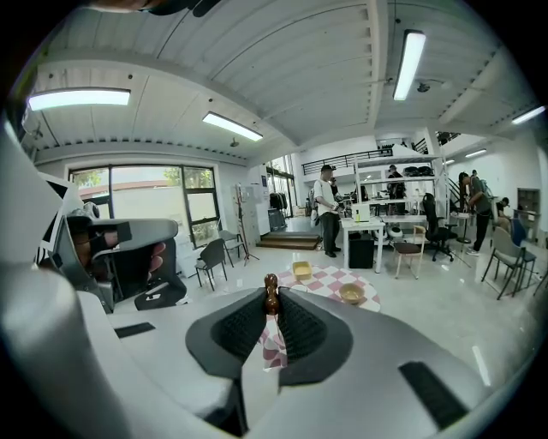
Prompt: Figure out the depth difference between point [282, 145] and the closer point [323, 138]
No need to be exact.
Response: About 0.5 metres.

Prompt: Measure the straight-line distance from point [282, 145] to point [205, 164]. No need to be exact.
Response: Around 2.2 metres.

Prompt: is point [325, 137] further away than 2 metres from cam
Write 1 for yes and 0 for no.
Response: 1

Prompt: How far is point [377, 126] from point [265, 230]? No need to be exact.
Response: I'd say 4.3 metres.

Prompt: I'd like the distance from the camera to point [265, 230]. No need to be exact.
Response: Depth: 4.3 metres.

